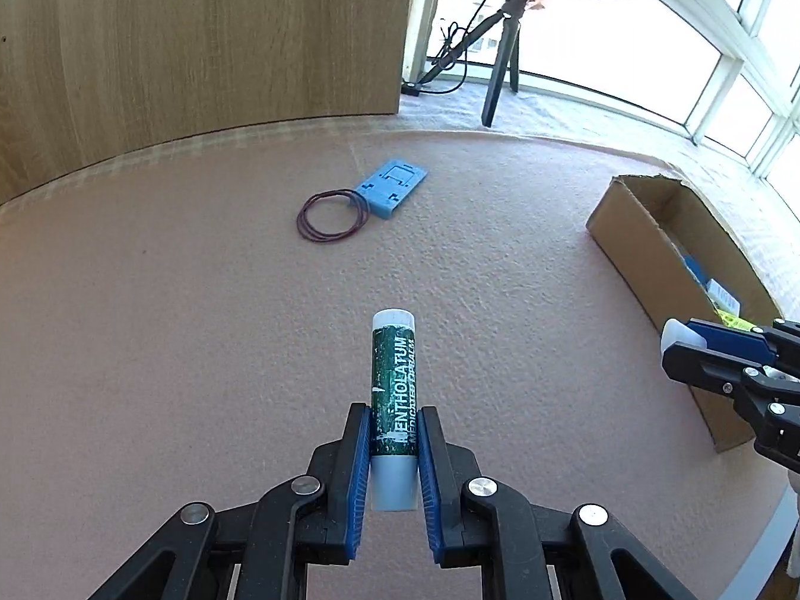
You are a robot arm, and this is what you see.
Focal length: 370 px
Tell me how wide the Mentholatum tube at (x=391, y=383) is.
1.5 cm

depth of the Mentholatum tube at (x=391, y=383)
11.8 cm

